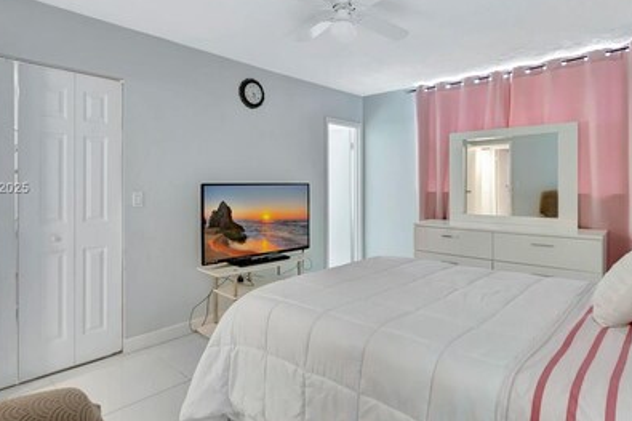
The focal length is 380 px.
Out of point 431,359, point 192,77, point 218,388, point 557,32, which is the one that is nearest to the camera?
point 431,359

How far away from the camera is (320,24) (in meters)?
2.18

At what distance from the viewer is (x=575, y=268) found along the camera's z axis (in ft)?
9.61

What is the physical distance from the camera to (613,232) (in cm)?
301

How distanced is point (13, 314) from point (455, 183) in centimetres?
365

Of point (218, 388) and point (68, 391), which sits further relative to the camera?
point (218, 388)

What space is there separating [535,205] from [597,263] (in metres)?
0.67

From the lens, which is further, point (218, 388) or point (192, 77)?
point (192, 77)

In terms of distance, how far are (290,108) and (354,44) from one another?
3.92 feet

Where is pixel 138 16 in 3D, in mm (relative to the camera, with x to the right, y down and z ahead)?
(-1209, -1342, 2634)

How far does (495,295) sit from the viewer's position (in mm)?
1875

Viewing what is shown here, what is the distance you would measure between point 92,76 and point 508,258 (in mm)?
3555

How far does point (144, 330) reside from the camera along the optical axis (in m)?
3.09

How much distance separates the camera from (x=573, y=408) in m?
1.02

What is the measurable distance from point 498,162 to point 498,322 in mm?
2410

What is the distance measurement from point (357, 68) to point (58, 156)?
2559 mm

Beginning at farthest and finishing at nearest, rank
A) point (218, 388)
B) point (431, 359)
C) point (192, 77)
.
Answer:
point (192, 77), point (218, 388), point (431, 359)

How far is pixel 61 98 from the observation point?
8.65ft

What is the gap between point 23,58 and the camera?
8.04 feet

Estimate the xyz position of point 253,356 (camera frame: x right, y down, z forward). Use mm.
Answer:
(-277, 661, 1823)

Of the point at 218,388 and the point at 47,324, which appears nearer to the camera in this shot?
the point at 218,388

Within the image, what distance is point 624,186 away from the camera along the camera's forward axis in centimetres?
294

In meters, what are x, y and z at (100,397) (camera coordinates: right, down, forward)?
(-1.26, 1.10, 2.42)
